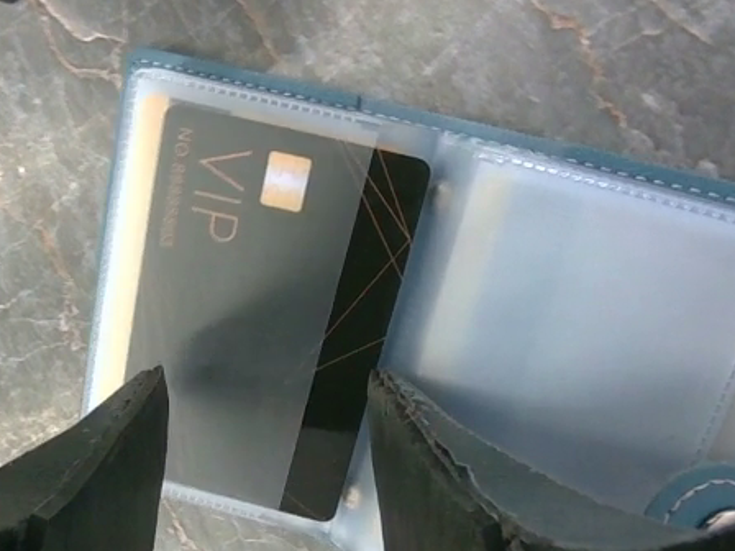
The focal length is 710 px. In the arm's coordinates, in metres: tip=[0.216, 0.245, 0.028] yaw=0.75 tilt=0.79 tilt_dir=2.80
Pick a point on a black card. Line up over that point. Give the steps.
Black card: at (284, 204)
Spot straight below the gripper: (281, 373)
Gap right in the picture ≈ 0.001 m
Gap up in the picture ≈ 0.038 m
Picture right, in the arm's axes = (cos(yaw), sin(yaw)) = (cos(0.75), sin(0.75)) = (0.732, 0.682)
Picture up, in the arm's axes = (-sin(yaw), cos(yaw)) = (-0.682, 0.732)
Move = gap right * picture right + gap up * picture up = 0.001 * (0.732, 0.682) + 0.038 * (-0.682, 0.732) = (-0.025, 0.028) m
Goal = tip + move = (0.216, 0.245) + (-0.025, 0.028) = (0.191, 0.273) m
Length of the move = sqrt((-0.025)^2 + 0.028^2) = 0.038 m
Lined up before the move (within 0.02 m)? 0.038 >= 0.02, so no
